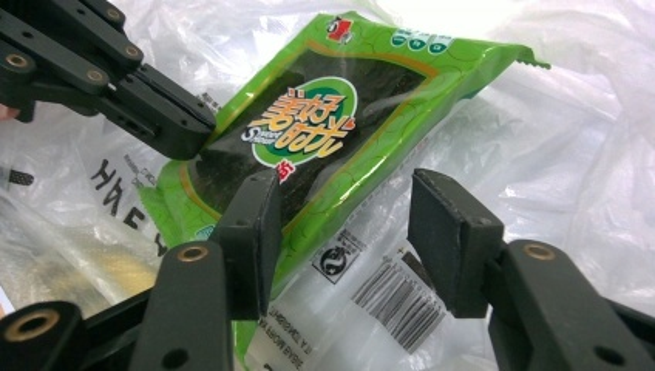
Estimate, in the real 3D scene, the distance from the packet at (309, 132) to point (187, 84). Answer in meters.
0.10
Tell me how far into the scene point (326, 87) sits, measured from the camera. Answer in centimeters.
15
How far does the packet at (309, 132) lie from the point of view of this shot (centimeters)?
14
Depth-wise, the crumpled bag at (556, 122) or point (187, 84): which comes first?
crumpled bag at (556, 122)
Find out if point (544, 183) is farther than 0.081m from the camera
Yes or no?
Yes.
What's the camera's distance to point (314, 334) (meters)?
0.14
